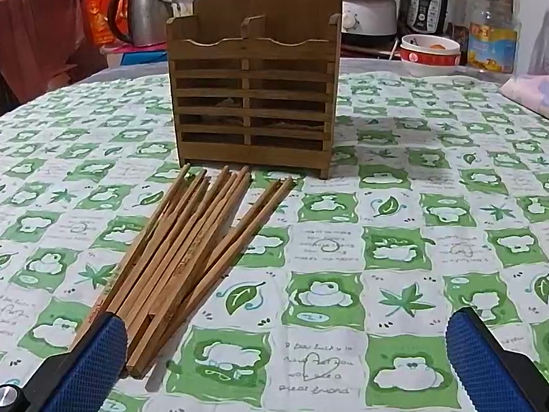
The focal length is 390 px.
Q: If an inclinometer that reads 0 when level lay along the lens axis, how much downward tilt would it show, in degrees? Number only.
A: 32
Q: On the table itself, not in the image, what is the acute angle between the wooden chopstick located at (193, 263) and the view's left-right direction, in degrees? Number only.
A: 67
